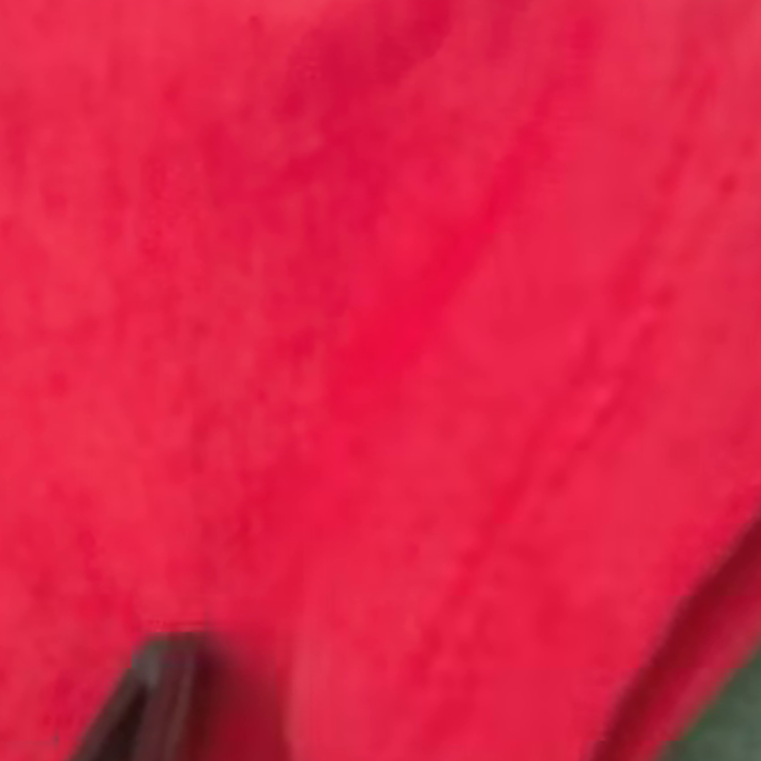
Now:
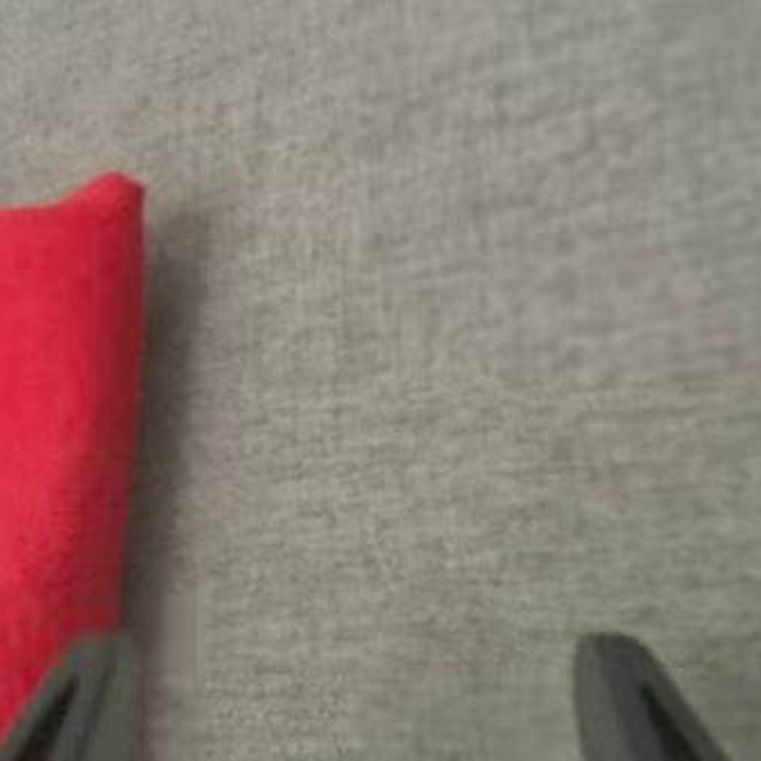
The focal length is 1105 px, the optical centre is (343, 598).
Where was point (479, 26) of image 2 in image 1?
out of view
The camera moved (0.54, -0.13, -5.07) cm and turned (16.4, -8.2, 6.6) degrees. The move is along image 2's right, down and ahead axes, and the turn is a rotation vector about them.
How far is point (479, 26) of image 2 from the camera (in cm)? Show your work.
Match in image 1: out of view, so can't triangulate
Estimated depth ≈ 14.0 cm
